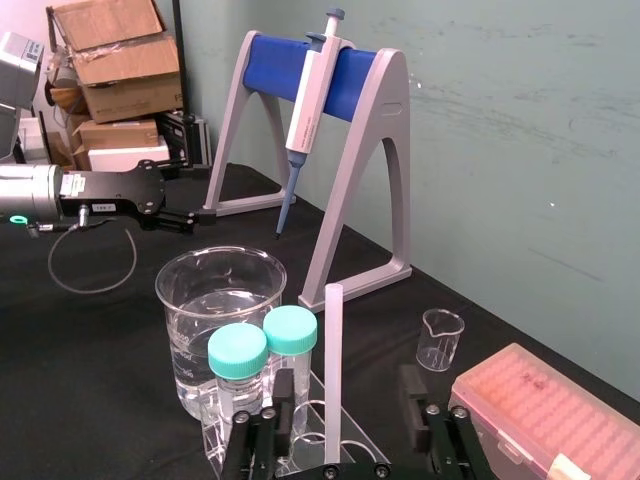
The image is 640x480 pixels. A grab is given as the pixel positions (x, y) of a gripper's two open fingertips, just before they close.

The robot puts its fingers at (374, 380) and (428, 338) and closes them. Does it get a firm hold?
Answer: No

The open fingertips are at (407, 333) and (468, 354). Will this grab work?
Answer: Yes

